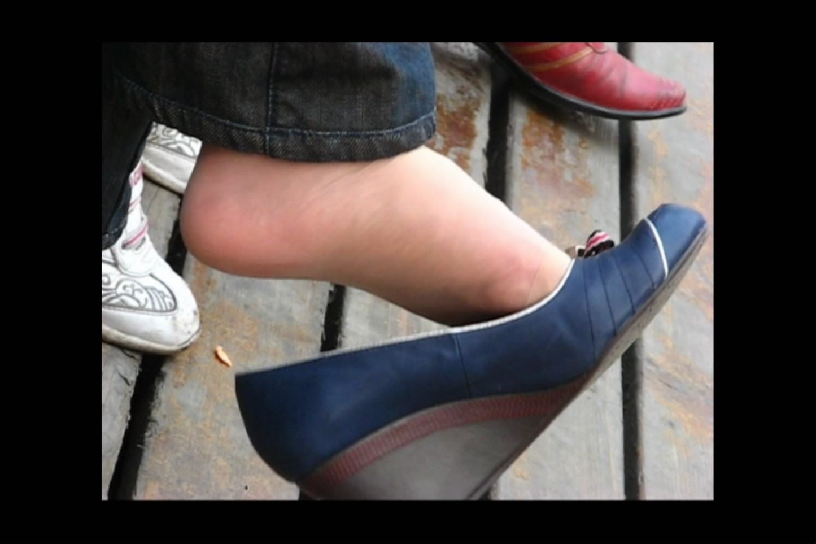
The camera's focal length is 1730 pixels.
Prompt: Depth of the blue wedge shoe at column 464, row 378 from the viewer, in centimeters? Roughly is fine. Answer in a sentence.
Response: The camera is 81 centimeters from the blue wedge shoe at column 464, row 378.

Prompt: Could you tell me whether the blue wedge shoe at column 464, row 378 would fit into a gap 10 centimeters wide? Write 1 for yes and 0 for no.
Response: 1

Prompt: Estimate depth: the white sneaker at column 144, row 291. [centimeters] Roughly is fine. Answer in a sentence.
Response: I'd estimate 96 centimeters.

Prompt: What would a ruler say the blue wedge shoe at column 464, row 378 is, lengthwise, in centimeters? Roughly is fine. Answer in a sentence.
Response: My estimate is 23 centimeters.

